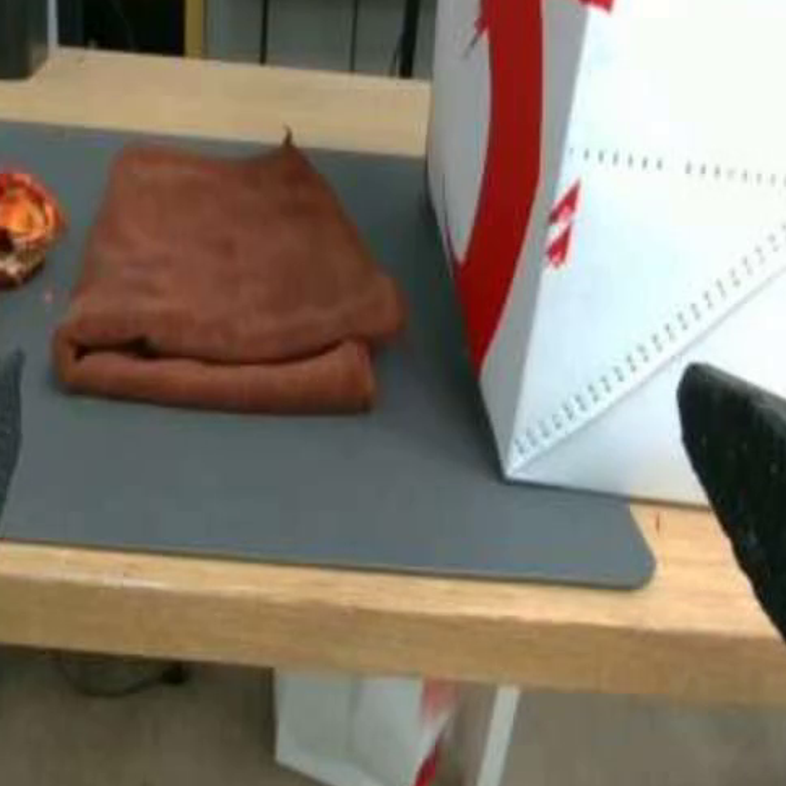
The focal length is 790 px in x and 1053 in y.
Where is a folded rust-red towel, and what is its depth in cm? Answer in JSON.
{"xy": [233, 278], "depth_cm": 38.7}
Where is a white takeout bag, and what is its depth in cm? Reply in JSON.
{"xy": [765, 114], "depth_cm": 25.1}
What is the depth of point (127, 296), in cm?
35.4
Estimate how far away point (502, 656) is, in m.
0.253
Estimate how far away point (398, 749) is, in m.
1.054
